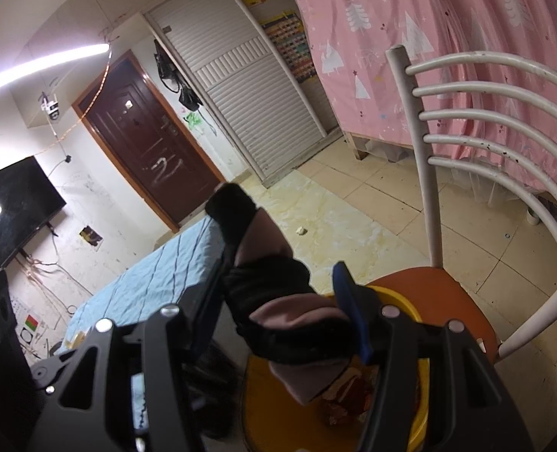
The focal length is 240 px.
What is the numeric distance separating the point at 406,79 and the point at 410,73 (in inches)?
0.44

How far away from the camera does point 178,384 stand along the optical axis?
49 millimetres

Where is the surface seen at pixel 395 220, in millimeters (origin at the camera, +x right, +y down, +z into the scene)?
(601, -24, 1109)

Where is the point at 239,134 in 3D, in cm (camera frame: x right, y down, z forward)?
(-32.9, -76.7, 186.1)

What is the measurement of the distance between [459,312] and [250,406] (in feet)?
1.225

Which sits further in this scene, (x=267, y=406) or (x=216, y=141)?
(x=216, y=141)

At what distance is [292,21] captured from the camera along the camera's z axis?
60.37 inches

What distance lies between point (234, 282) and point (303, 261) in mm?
1200

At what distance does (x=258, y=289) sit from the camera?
0.303ft

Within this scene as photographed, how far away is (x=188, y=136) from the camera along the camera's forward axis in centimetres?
225.1

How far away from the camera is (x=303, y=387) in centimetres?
8.4

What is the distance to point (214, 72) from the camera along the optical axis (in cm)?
155.1

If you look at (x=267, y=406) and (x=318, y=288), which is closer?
(x=267, y=406)

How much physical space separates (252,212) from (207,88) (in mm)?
1941

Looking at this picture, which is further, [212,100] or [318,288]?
[212,100]

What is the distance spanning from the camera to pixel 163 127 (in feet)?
7.060

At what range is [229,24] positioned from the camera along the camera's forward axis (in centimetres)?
138.1

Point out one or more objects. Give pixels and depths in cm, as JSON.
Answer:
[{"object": "white chair", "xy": [466, 140], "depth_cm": 21.0}, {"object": "soft black-and-pink sock", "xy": [276, 302], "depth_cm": 8.7}]
